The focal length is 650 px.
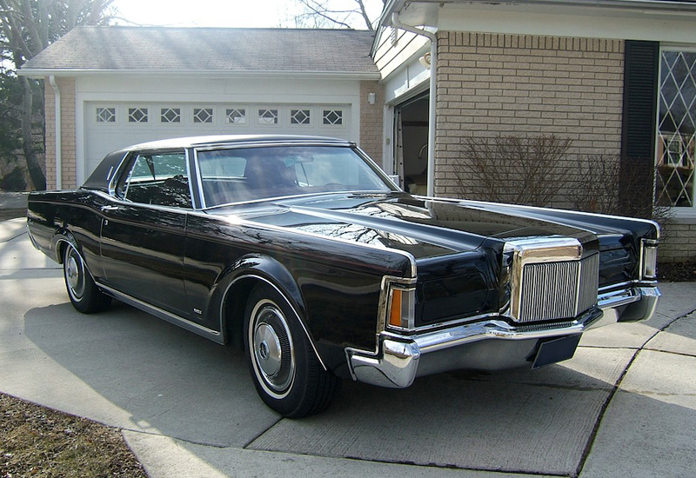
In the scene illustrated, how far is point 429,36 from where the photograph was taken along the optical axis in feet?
25.3

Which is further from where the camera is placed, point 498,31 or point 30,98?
point 30,98

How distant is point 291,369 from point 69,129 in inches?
424

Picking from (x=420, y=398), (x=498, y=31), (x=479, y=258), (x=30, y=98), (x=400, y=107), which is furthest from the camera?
(x=30, y=98)

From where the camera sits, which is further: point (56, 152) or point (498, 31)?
point (56, 152)

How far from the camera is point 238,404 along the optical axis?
3686 millimetres

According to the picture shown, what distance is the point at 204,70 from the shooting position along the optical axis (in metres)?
11.9

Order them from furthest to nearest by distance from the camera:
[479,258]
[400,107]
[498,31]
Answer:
[400,107]
[498,31]
[479,258]

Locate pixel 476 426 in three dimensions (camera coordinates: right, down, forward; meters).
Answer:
(0.67, 0.97, 3.36)

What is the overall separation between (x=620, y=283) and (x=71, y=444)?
10.2ft

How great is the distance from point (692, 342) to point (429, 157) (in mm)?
4146

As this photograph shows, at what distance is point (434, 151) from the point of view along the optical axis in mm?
8055

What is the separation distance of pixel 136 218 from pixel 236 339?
1382 mm

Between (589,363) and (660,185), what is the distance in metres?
4.76

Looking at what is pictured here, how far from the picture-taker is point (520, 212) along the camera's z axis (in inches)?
172

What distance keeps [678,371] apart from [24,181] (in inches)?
1061

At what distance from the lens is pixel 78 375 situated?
4.19 meters

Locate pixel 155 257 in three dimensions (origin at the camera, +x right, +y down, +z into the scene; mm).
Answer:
(-1285, 125, 4320)

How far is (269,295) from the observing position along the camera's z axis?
3.39 metres

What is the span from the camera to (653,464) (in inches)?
116

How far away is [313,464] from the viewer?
2953 millimetres

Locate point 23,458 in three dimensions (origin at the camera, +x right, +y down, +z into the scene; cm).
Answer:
(-152, 103, 302)
